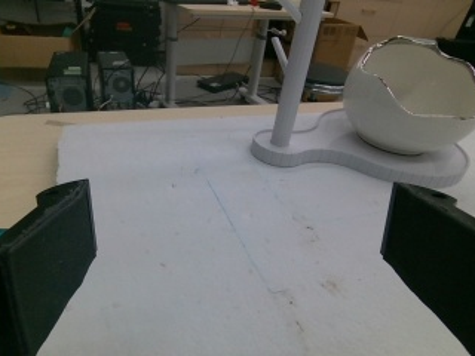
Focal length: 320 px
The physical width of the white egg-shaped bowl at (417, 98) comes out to 12.3 cm.
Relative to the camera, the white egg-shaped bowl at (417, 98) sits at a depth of 38.2 cm.
